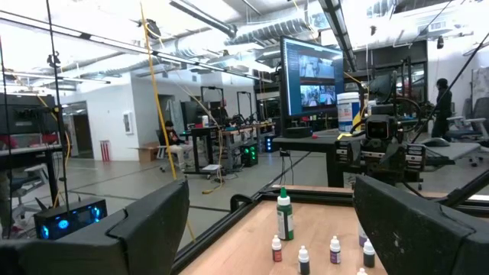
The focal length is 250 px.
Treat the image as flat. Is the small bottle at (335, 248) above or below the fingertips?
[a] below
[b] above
[a]
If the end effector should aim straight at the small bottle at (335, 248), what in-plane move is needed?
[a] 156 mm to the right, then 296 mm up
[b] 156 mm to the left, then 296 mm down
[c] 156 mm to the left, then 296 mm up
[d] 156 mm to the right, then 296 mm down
[d]
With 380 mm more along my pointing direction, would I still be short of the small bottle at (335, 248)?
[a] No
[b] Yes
[a]
